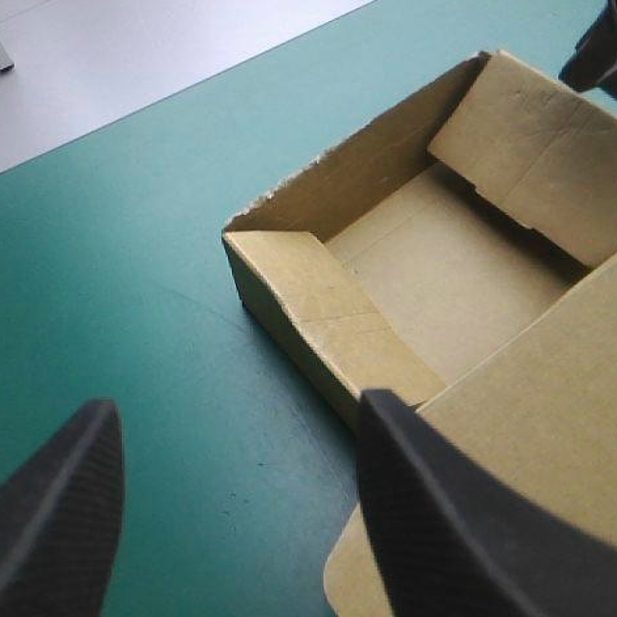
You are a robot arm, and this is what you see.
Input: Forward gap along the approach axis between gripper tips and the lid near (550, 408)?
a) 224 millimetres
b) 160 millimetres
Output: a
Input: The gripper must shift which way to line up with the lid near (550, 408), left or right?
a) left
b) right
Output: b
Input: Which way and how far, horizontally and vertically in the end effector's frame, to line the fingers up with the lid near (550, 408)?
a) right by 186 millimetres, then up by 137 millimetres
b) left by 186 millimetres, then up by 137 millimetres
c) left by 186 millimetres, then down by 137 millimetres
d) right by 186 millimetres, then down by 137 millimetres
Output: d
